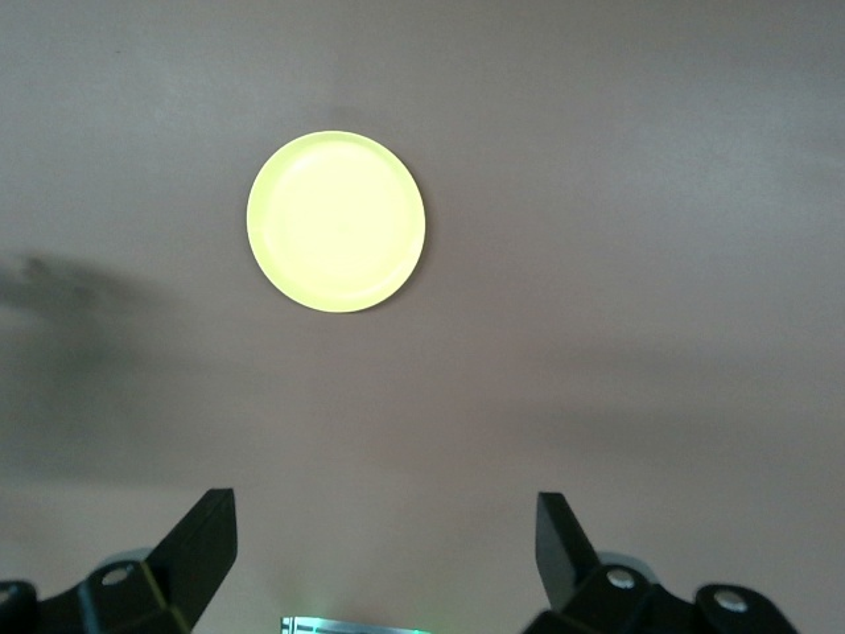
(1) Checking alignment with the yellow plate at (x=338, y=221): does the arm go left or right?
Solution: Left, judging by the image.
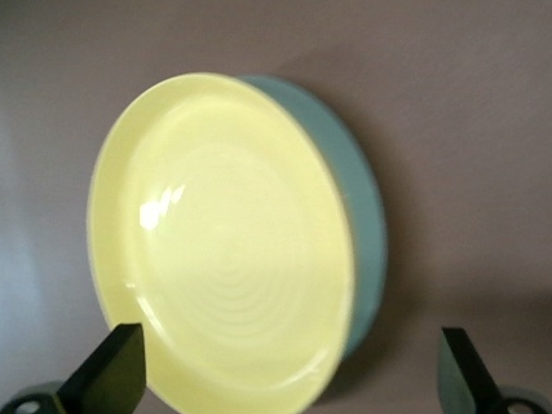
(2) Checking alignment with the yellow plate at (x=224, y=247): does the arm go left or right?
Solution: Left, judging by the image.
